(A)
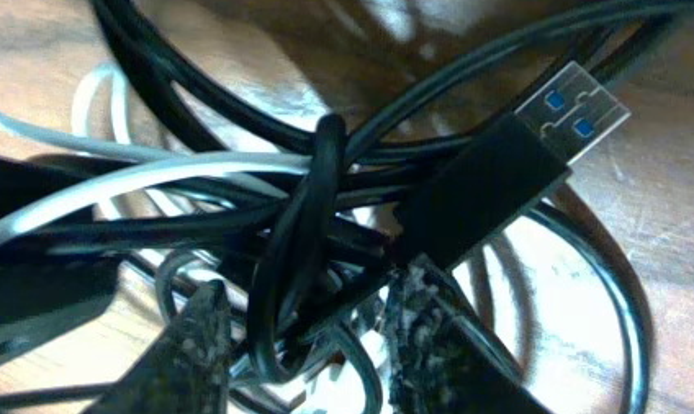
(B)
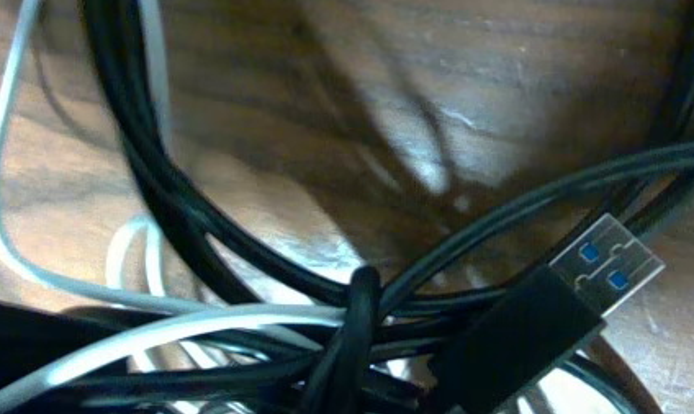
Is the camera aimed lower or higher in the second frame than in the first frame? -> Higher.
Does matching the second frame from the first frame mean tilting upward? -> Yes.
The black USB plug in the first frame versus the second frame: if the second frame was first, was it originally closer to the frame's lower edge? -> Yes.
